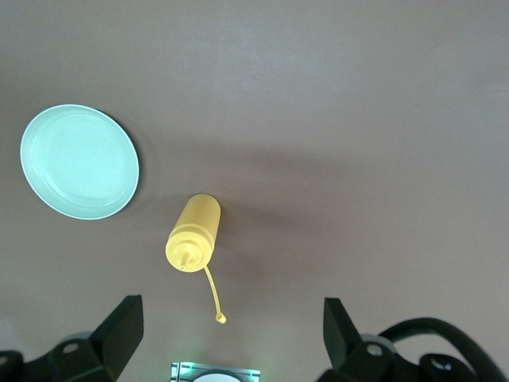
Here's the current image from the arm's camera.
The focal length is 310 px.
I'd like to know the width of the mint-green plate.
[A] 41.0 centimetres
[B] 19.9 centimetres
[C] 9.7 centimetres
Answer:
[B] 19.9 centimetres
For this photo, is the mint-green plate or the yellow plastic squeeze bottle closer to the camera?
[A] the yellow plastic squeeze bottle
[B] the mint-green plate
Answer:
[A] the yellow plastic squeeze bottle
